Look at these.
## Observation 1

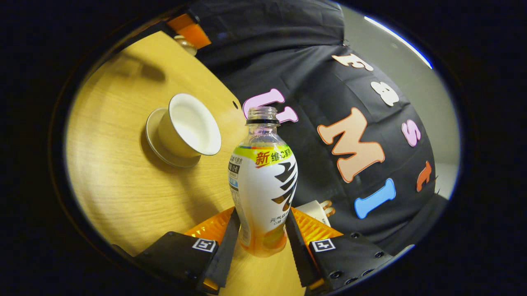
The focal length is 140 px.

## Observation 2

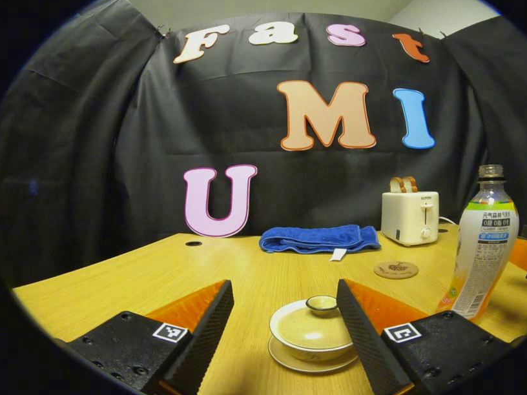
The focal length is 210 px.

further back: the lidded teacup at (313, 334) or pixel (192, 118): Pixel (192, 118).
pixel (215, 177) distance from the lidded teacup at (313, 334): 70.6 cm.
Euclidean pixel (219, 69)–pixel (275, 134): 45.4 cm.
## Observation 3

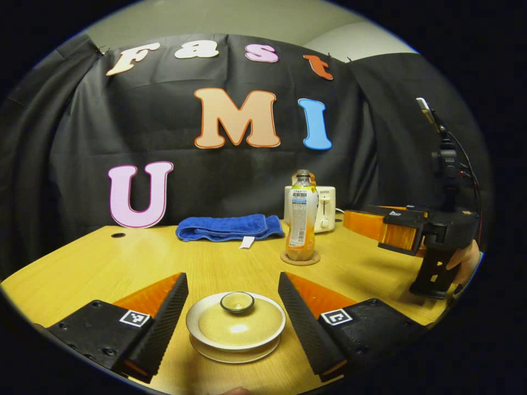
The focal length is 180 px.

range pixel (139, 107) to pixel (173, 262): 71.6 cm.
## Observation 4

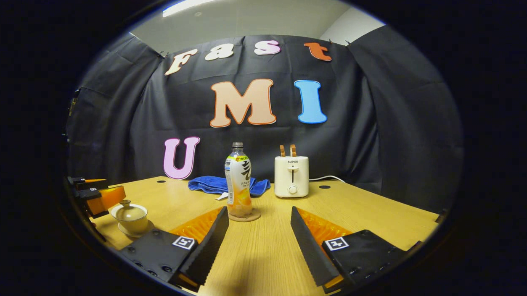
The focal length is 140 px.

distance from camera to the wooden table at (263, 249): 17.2 cm.
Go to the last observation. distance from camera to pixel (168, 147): 71.9 cm.
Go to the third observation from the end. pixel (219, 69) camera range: 73.0 cm.
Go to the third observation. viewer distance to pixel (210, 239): 45.6 cm.
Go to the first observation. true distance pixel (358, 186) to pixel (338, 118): 43.7 cm.
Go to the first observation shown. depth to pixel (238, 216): 11.3 cm.
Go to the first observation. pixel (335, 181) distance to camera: 60.5 cm.
